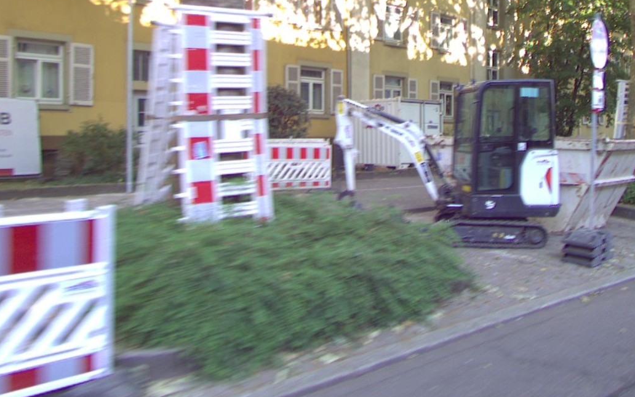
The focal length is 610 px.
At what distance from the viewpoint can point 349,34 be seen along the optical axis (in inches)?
865

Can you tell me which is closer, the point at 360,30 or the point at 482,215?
the point at 482,215

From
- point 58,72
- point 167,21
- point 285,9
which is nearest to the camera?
point 167,21

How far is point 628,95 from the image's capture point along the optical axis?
43.0 feet

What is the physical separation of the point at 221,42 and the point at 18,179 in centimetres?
699

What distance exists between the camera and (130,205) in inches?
249

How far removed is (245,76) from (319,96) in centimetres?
355

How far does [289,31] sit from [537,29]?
16.6 m

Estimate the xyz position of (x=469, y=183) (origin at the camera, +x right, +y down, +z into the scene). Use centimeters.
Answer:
(216, -22, 867)

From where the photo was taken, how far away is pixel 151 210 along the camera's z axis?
567 centimetres

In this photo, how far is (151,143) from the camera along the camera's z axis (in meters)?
6.27

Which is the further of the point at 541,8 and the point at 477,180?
the point at 541,8

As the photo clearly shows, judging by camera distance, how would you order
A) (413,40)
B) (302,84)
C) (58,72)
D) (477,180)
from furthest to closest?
(413,40) → (302,84) → (58,72) → (477,180)

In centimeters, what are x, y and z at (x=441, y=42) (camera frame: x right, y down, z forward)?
(546, -659, 2630)

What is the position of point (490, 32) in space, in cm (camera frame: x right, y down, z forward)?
(820, -753, 2819)

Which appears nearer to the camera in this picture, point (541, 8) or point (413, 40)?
point (413, 40)

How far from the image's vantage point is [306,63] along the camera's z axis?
68.5 feet

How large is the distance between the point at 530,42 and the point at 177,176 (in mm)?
26244

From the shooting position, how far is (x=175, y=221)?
17.4ft

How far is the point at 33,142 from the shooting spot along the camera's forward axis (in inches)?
583

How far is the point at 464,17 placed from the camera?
26932 mm

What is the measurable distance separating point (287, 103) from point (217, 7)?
4066mm

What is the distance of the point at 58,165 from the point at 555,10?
23161 mm
